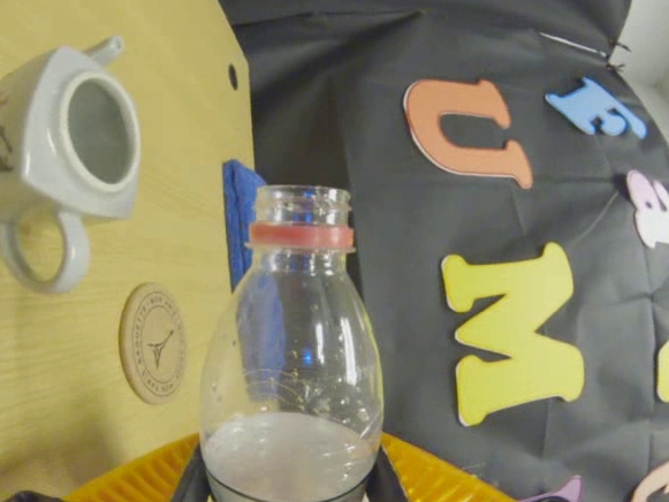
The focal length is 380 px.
Q: How much distance separates the camera from the point at (x=153, y=179)? (Unit: cm) Return JSON.
A: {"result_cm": 31.5}
Q: Point to the coaster. Return JSON.
A: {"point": [154, 342]}
Q: How far apart are the open teapot at pixel (x=43, y=157) and the point at (x=250, y=357) in real space, point to point? (Unit: cm) Return JSON.
A: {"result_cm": 10.1}
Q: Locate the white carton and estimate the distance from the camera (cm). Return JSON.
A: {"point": null, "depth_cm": null}
Q: Along the viewing direction, how far away is the point at (x=501, y=271)? (Unit: cm) Return JSON.
A: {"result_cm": 66.2}
